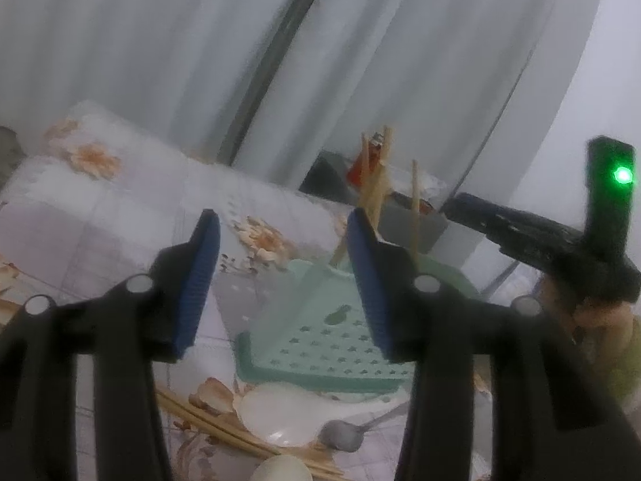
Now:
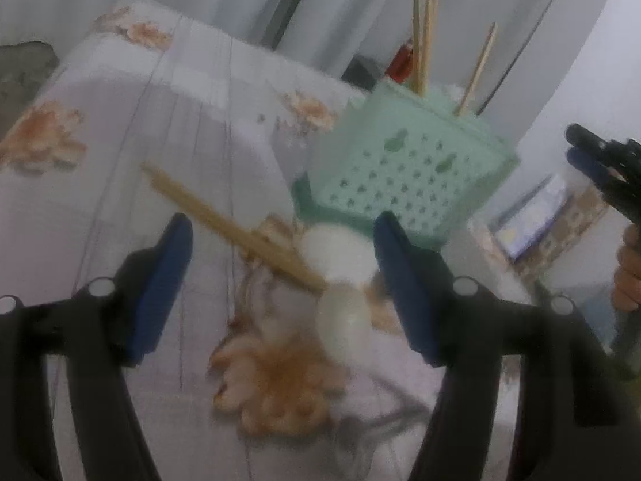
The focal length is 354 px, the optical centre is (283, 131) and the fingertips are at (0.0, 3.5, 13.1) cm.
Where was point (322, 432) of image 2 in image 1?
out of view
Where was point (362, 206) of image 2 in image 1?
[306, 367]
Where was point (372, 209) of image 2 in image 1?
[317, 369]
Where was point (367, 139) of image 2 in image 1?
[308, 313]
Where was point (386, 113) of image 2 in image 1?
[327, 292]
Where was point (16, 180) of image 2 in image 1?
out of view
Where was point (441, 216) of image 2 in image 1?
[385, 373]
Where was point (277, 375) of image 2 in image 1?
out of view
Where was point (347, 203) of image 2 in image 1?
[290, 366]
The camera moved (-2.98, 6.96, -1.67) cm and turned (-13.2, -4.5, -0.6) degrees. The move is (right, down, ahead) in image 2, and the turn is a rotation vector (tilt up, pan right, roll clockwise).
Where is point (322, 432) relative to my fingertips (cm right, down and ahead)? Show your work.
In image 1: out of view, so can't triangulate
Depth by eye ≈ 14.6 cm
Right of the camera ≈ 2.2 cm
Down from the camera ≈ 17.2 cm
From the fingertips = (right, down, depth) - fingertips = (2.2, 17.2, 14.6) - (0.0, 3.5, 13.1) = (2.2, 13.7, 1.5) cm
If I closed now, would that point be between the fingertips? no
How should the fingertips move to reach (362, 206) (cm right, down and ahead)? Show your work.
In image 1: (306, 367)
Lens distortion: too large to triangulate
Depth by eye ≈ 30.0 cm
Right of the camera ≈ 6.9 cm
Down from the camera ≈ 6.6 cm
From the fingertips = (right, down, depth) - fingertips = (6.9, 6.6, 30.0) - (0.0, 3.5, 13.1) = (6.9, 3.1, 16.9) cm
If I closed now, would that point be between the fingertips? no
